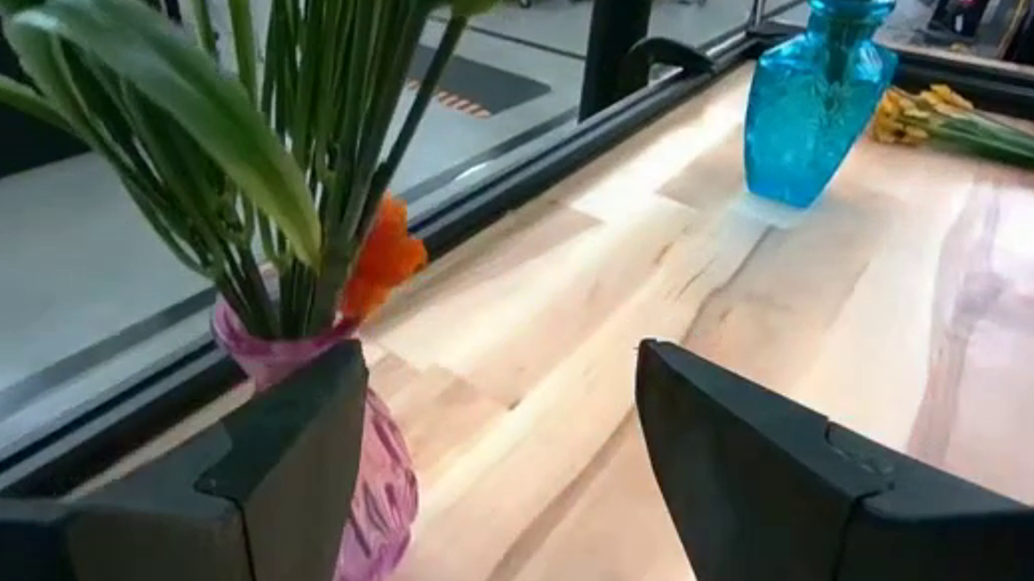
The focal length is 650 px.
Should a centred tool travel away from or towards the left side of the frame to grab the blue vase?
(a) away from
(b) towards
Answer:
(a) away from
Which of the blue vase or the red-orange flower @ (392, 256) leaves more empty space between itself and the bottom of the image?
(a) the blue vase
(b) the red-orange flower
Answer:
(a) the blue vase
If a depth cutoff kept only the closer of the red-orange flower @ (392, 256) and the blue vase, would the red-orange flower @ (392, 256) be cut out?
(a) yes
(b) no
Answer:
(b) no
If columns are counted from the image's left edge, is the blue vase's column number minus the red-orange flower @ (392, 256)'s positive or negative?
(a) positive
(b) negative
Answer:
(a) positive
Is it true that the blue vase is closer to the camera than the red-orange flower @ (392, 256)?
(a) no
(b) yes
Answer:
(a) no
A curtain is raised over the photo from its bottom edge. Which of the blue vase or the red-orange flower @ (392, 256) gets covered first?
(a) the red-orange flower
(b) the blue vase
Answer:
(a) the red-orange flower
